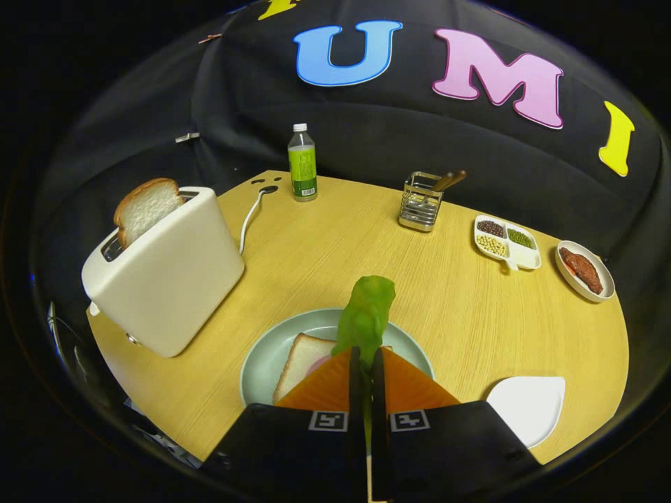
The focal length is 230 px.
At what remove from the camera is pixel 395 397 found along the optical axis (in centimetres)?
7.9

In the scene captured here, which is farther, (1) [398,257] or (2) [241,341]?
(1) [398,257]

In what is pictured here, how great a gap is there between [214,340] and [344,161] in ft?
2.081

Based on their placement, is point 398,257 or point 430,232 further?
point 430,232

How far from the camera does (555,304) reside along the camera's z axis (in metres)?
0.257

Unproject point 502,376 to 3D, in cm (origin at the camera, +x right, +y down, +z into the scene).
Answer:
(20.1, 18.1, 18.6)

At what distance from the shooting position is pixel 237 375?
0.217 meters

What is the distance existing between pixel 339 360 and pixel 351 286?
216 mm

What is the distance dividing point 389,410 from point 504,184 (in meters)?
0.665

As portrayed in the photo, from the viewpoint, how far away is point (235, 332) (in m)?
0.270

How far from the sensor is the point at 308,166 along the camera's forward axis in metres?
0.504

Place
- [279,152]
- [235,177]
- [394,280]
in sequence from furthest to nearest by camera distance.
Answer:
[235,177]
[279,152]
[394,280]

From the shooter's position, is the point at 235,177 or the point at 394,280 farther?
the point at 235,177

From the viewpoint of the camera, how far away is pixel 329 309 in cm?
25.7

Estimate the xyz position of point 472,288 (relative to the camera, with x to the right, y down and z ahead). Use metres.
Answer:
(0.218, 0.067, 0.315)

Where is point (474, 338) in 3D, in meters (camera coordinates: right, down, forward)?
(0.180, 0.133, 0.241)

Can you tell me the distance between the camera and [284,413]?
0.064 m

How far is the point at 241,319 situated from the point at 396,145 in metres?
0.597

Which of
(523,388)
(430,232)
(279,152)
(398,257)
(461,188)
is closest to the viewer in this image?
(523,388)

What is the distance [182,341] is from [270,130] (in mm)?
769

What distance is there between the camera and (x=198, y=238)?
0.250 meters

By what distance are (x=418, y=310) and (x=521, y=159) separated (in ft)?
1.779

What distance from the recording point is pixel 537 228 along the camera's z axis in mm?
493
